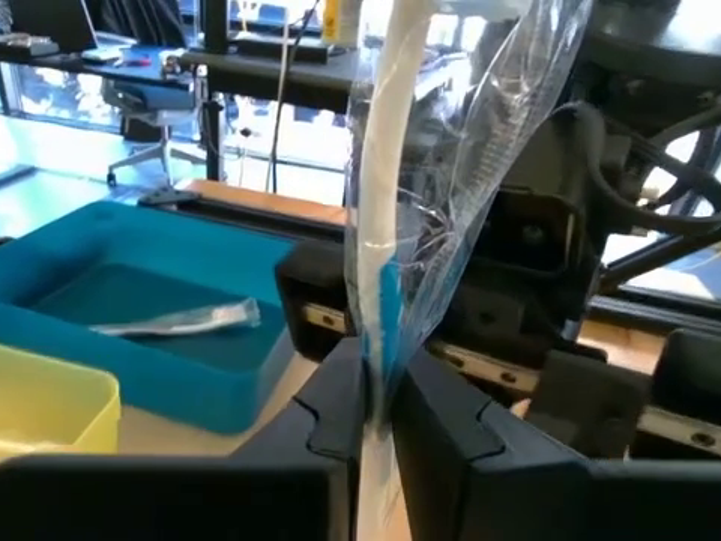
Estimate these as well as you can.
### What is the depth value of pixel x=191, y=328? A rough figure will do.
~42 cm

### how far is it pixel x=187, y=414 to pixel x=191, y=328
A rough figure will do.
~10 cm

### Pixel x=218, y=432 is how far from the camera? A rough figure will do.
~33 cm

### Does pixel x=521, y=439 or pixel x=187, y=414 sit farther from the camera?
Pixel x=187, y=414

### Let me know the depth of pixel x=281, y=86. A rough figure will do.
~88 cm

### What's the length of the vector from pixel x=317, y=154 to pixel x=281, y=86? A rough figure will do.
~229 cm

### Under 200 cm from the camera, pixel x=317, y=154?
Nope

